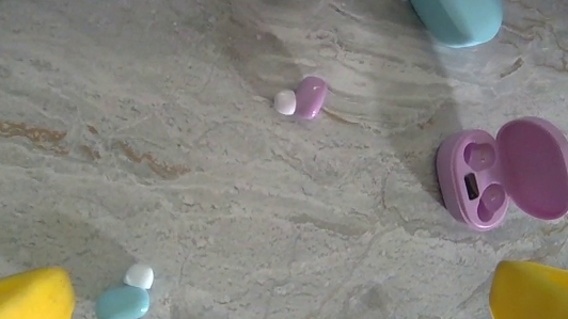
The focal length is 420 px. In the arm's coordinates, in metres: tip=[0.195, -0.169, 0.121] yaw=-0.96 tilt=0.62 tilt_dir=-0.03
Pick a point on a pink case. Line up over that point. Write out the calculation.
Pink case: pixel (527, 166)
Going straight down, the gripper lands at: (186, 214)
Error right in the picture ≈ 0.185 m
Error up in the picture ≈ 0.020 m
Picture right, in the arm's axes = (cos(yaw), sin(yaw)) = (cos(-0.96), sin(-0.96)) = (0.574, -0.819)
Picture up, in the arm's axes = (-sin(yaw), cos(yaw)) = (0.819, 0.574)
Move = error right × picture right + error up × picture up = 0.185 × (0.574, -0.819) + 0.020 × (0.819, 0.574) = (0.123, -0.140) m
Target = tip + move = (0.195, -0.169) + (0.123, -0.140) = (0.318, -0.309) m
Distance to move = √(0.123² + (-0.140)²) = 0.186 m
Lined up already (within 0.02 m)? 0.186 ≥ 0.02, so no
